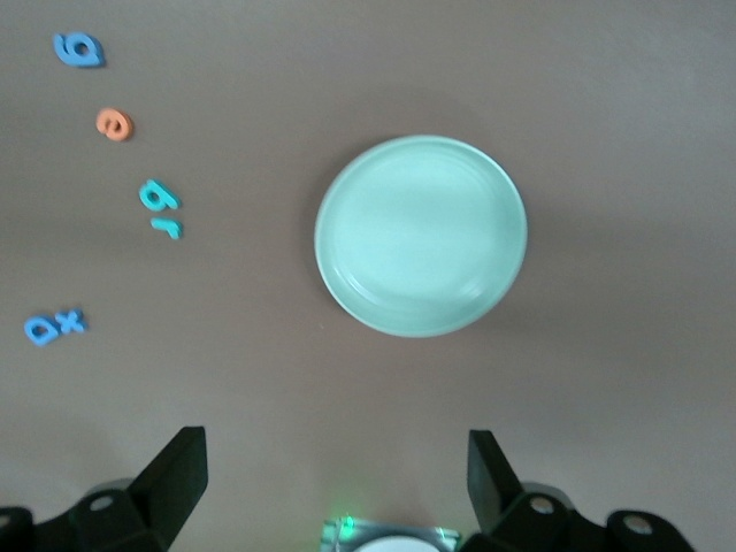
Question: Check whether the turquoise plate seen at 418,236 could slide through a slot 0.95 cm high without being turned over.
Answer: no

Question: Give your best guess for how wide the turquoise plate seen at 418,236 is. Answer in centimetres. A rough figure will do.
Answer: 20 cm

